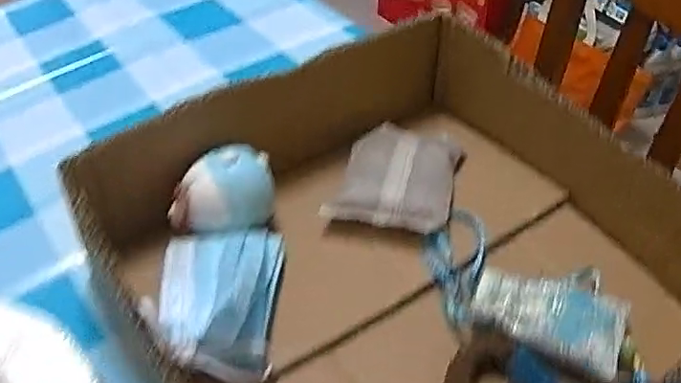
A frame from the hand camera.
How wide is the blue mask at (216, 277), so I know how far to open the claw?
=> ~2.0in.
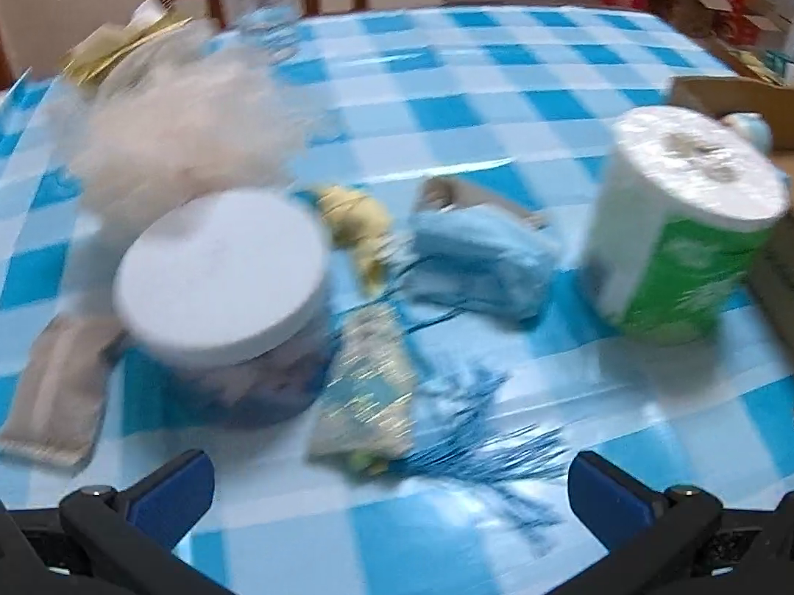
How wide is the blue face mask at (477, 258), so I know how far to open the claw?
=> ~3.0in.
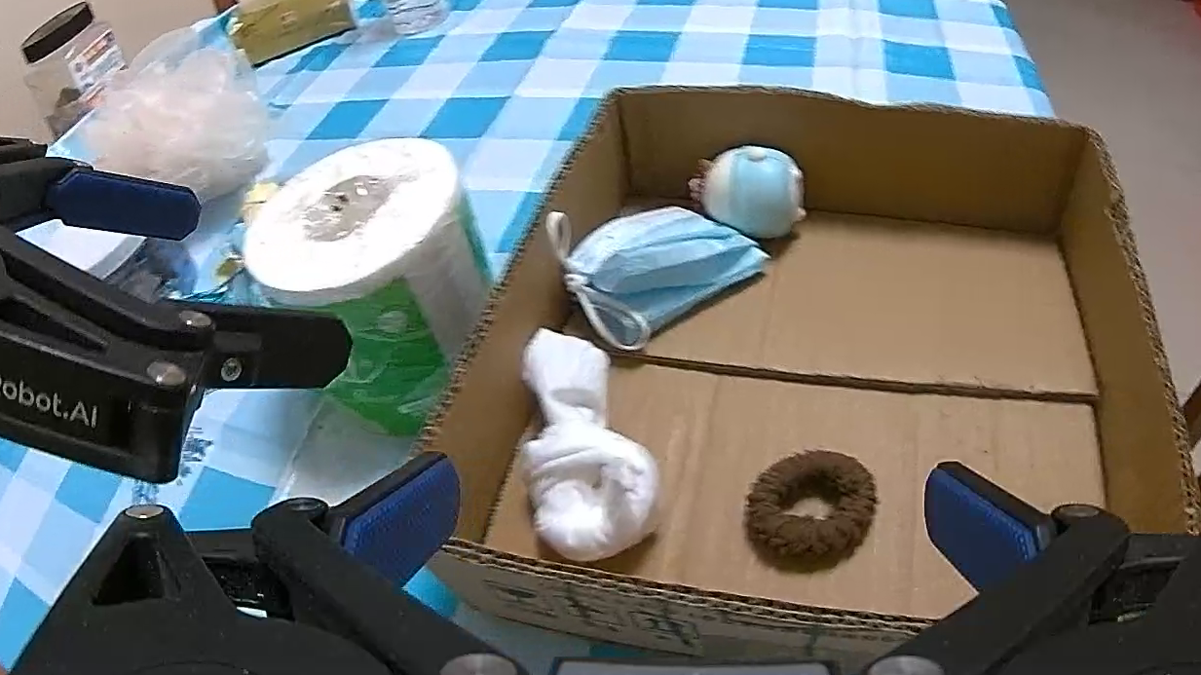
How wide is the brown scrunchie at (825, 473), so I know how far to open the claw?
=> ~1.8in.
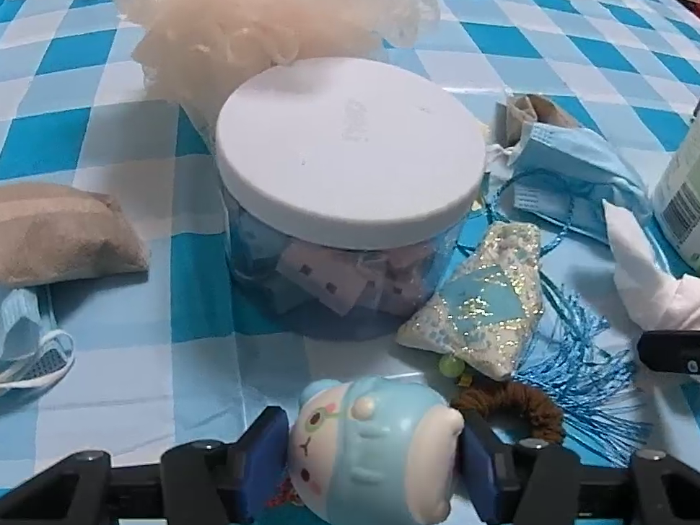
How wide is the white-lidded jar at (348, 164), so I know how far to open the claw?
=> ~3.2in.
